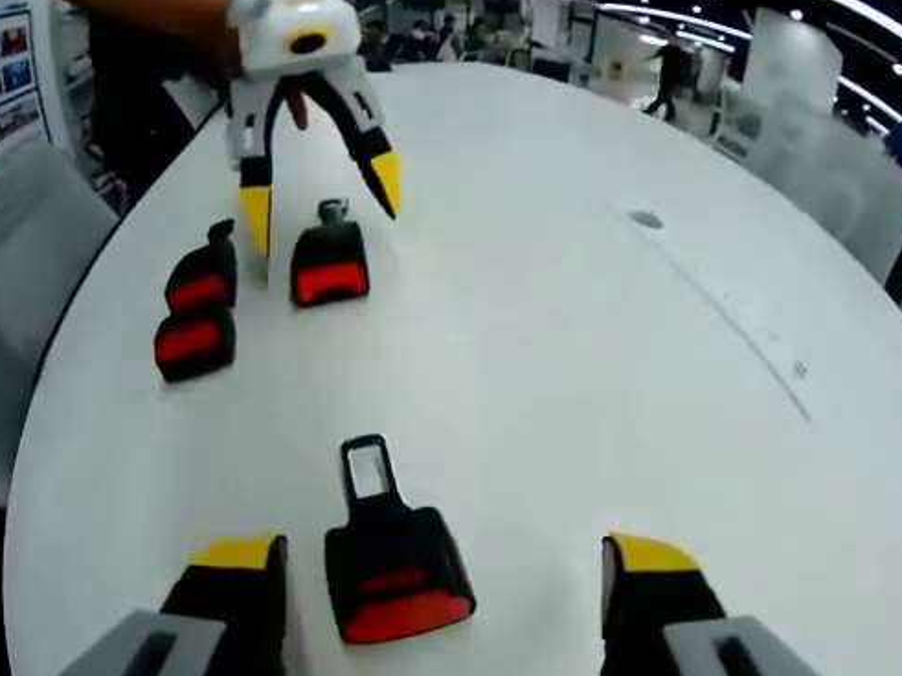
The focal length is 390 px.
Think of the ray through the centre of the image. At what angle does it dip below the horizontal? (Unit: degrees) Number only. 46
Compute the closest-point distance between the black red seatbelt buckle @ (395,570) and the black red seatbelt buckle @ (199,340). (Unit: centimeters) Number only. 9
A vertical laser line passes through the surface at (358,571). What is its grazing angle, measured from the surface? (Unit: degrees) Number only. 81
